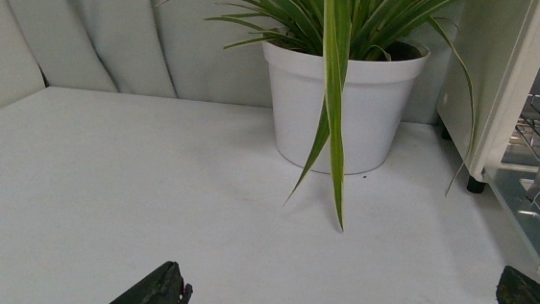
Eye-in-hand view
Cam-frame end effector up/down to face the oven = Up.
the oven along-axis distance ahead of gripper = 25.7 cm.
the oven L/R of the gripper = Right.
